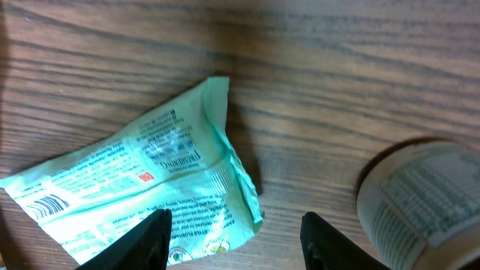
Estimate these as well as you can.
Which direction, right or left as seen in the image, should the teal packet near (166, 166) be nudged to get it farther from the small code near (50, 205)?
Right
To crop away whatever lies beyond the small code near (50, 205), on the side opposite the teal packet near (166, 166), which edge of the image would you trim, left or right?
Left
